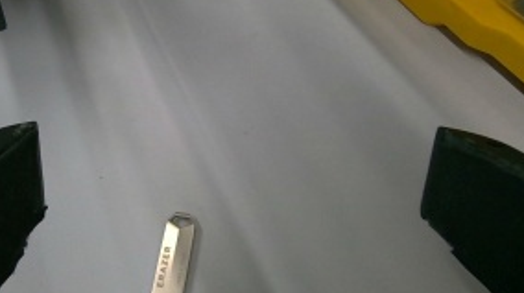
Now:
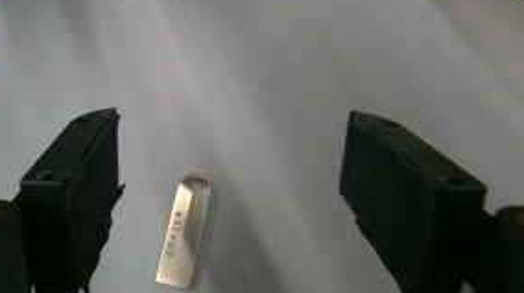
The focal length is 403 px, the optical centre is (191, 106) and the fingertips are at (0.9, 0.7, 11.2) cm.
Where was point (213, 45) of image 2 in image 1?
[194, 99]
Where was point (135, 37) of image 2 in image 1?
[127, 97]
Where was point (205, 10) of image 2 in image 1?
[187, 69]
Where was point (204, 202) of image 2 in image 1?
[189, 238]
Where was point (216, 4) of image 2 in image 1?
[197, 64]
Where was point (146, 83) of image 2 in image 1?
[137, 136]
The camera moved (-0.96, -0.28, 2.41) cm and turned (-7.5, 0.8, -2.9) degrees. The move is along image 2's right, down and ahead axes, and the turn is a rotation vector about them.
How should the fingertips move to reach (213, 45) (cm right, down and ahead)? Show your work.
In image 1: (194, 99)
Lens distortion: small
Without the rotation = (194, 99) rotated by (7.5, -0.8, 2.9) degrees = (190, 46)
Shift in x = 190 - 213 = -23 px
Pixels from centre = 190 - 191 = -1 px
Depth = (focal length * move right - pixels from centre * move ahead) / shift = (403 * (-0.96) - (-1) * 2.41) / (-23) = (-386.88 - (-2.41)) / (-23) = -384.47 / (-23) = 16.7 cm
Right of the camera = (x - centre x) * depth / focal length = (213 - 191) * 16.7 / 403 = 0.9 cm
Down from the camera = (y - centre y) * depth / focal length = (45 - 106) * 16.7 / 403 = -2.5 cm
Offset = (right, down, depth) - fingertips = (0.9, -2.5, 16.7) - (0.9, 0.7, 11.2) = (0.0, -3.2, 5.5) cm
Between the fingers? no
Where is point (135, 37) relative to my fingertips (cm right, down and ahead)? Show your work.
In image 1: (127, 97)
Lens distortion: small
Without the rotation = (127, 97) rotated by (7.5, -0.8, 2.9) degrees = (122, 40)
Shift in x = 122 - 135 = -13 px
Pixels from centre = 122 - 191 = -69 px
Depth = (focal length * move right - pixels from centre * move ahead) / shift = (403 * (-0.96) - (-69) * 2.41) / (-13) = (-386.88 - (-166.29)) / (-13) = -220.59 / (-13) = 17.0 cm
Right of the camera = (x - centre x) * depth / focal length = (135 - 191) * 17.0 / 403 = -2.4 cm
Down from the camera = (y - centre y) * depth / focal length = (37 - 106) * 17.0 / 403 = -2.9 cm
Offset = (right, down, depth) - fingertips = (-2.4, -2.9, 17.0) - (0.9, 0.7, 11.2) = (-3.3, -3.6, 5.8) cm
Between the fingers? no
